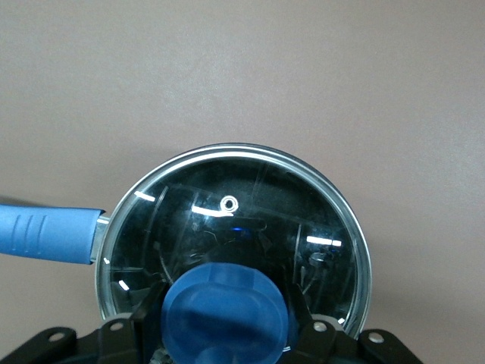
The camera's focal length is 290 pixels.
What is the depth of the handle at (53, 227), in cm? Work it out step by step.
Physical span: about 3.5 cm
Edge pixels: (52, 260), (55, 207)
Apparent span = sqrt((55 - 52)^2 + (260 - 207)^2) = 53 px
Depth = focal length * physical span / apparent span = 290 * 3.5 / 53 = 19.2 cm
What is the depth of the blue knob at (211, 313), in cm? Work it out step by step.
Physical span: about 5.6 cm
Edge pixels: (161, 313), (288, 313)
Apparent span = 288 - 161 = 127 px
Depth = focal length * physical span / apparent span = 290 * 5.6 / 127 = 12.8 cm
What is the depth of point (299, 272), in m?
0.178
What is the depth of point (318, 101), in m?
0.258
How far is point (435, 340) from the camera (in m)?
0.276
